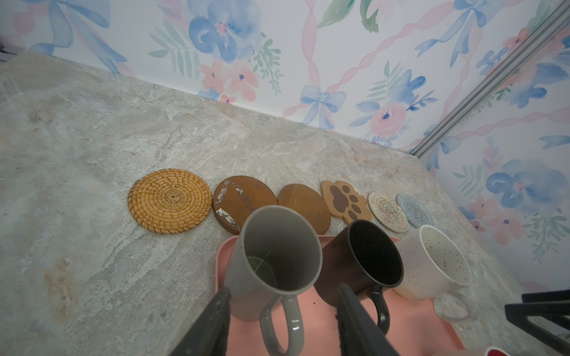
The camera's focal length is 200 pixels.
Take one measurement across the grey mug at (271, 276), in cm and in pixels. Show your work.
Real size ≈ 12.1 cm
Edges: (260, 327), (287, 208)
Size in the image = √((287 - 260)² + (327 - 208)²) = 122 px
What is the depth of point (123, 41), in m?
0.408
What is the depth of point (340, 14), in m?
0.451
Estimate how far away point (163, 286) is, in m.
0.226
